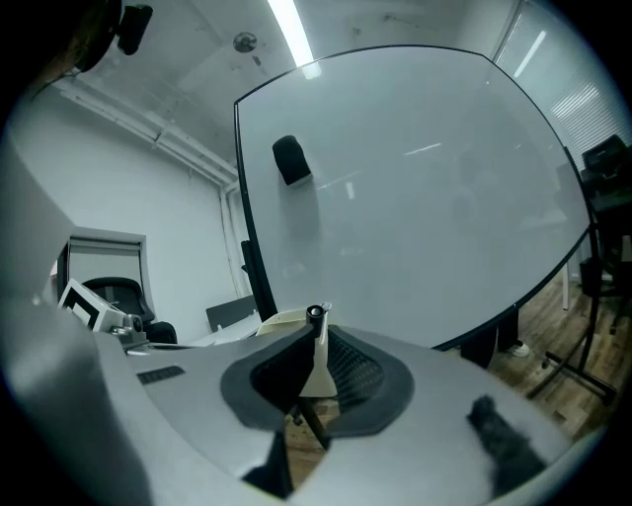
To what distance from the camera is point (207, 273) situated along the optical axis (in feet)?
5.07

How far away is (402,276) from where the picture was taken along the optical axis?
0.742ft

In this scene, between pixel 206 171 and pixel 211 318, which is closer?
pixel 211 318

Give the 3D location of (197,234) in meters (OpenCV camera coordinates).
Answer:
(-1.492, -0.225, 1.548)

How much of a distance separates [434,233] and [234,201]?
2.73m

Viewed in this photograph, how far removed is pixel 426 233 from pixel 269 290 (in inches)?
12.20

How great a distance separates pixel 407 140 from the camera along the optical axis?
22.6 cm

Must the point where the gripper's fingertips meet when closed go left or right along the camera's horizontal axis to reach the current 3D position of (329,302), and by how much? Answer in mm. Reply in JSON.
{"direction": "right", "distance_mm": 27}

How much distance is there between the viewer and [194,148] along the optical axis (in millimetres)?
1283

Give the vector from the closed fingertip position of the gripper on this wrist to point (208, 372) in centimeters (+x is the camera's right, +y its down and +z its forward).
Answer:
(-3.7, -0.5, -6.5)

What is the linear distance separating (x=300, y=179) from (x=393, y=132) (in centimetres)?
21.4

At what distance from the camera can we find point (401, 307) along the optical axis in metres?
0.22

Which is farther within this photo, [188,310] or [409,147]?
[188,310]

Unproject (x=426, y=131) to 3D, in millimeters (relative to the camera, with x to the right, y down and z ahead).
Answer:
(221, -248, 215)

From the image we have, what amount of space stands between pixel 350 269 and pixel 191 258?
6.103 ft

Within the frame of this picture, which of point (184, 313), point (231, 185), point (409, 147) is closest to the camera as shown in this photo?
point (409, 147)

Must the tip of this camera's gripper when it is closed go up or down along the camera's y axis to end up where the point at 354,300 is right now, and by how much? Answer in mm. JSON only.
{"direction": "down", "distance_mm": 30}

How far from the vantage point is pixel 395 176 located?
9.18 inches

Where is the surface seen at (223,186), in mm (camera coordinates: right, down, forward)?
(-1573, -1106, 2114)

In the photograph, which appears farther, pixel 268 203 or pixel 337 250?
pixel 268 203

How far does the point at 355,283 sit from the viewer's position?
246 millimetres

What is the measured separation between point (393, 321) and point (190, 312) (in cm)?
176.3

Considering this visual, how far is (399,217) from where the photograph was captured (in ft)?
0.76

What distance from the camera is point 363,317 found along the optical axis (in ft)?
0.79

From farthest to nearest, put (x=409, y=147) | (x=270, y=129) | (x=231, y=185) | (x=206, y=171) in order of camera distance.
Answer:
(x=231, y=185), (x=206, y=171), (x=270, y=129), (x=409, y=147)

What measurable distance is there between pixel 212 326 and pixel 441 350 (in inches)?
67.73

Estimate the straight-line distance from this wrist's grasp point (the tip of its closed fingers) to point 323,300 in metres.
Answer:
0.16
